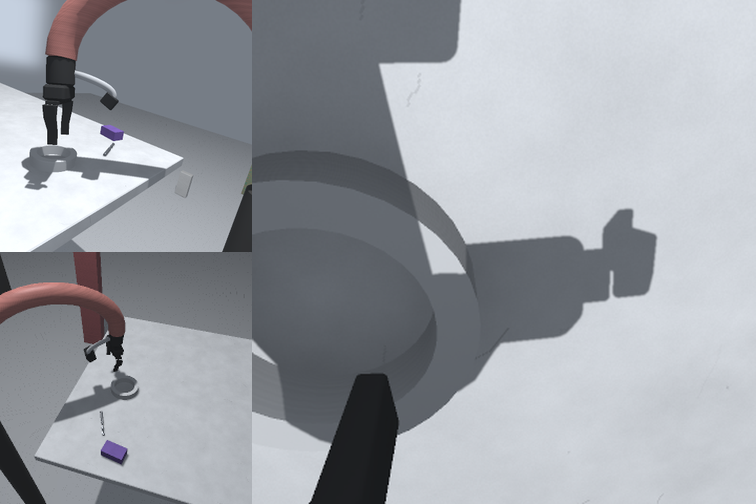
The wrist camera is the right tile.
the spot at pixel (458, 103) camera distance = 15.8 cm
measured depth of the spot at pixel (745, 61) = 16.2 cm
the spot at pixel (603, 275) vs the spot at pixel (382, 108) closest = the spot at pixel (382, 108)
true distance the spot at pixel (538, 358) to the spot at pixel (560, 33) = 12.3 cm
